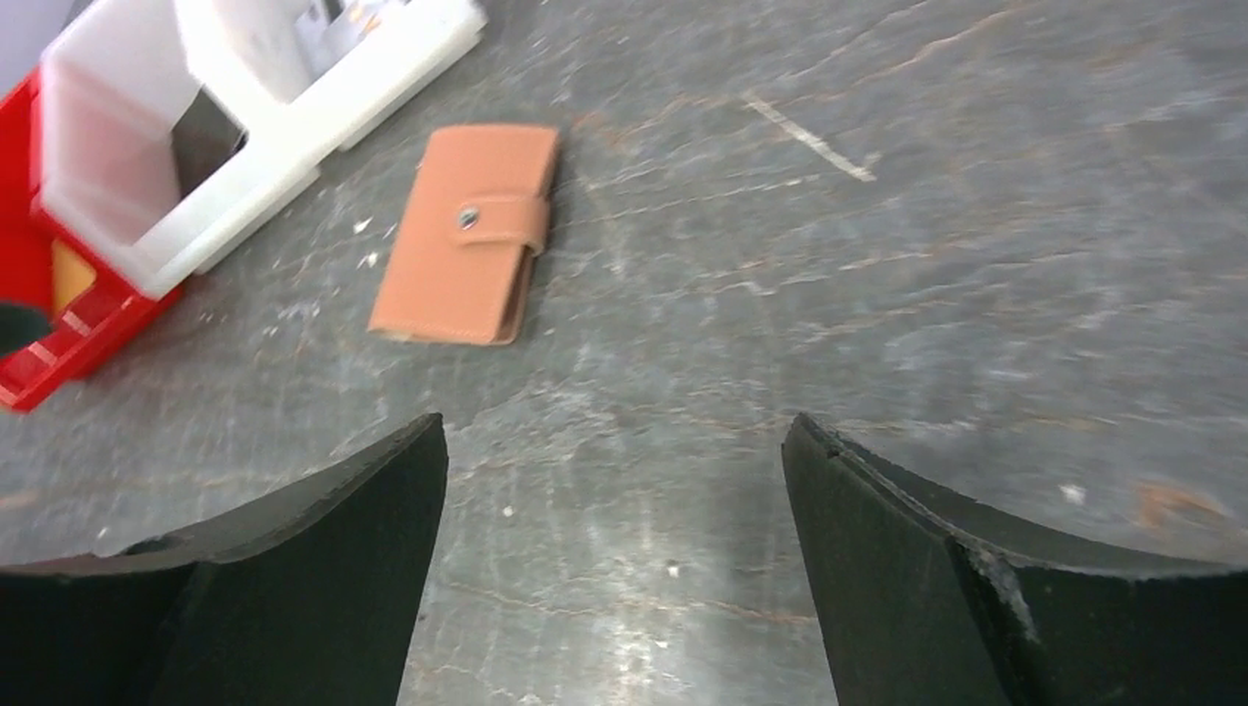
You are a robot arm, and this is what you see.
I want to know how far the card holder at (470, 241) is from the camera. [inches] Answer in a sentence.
That's 10.7 in.
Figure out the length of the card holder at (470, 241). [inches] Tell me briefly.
Roughly 4.1 in at its longest.
